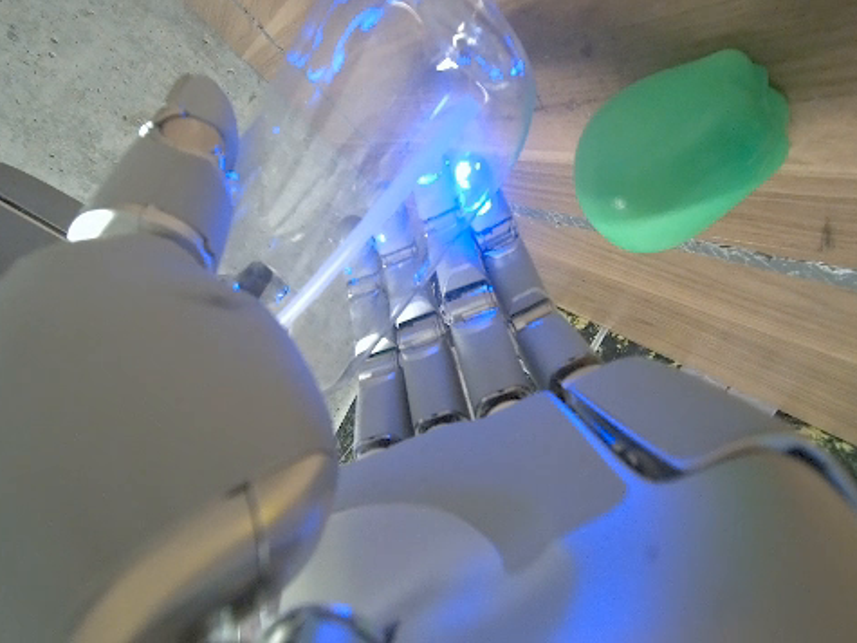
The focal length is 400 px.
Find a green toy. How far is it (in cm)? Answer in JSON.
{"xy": [682, 149], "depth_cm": 15.4}
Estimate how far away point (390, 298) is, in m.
0.132
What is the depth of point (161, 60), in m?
0.644
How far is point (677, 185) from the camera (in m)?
0.160
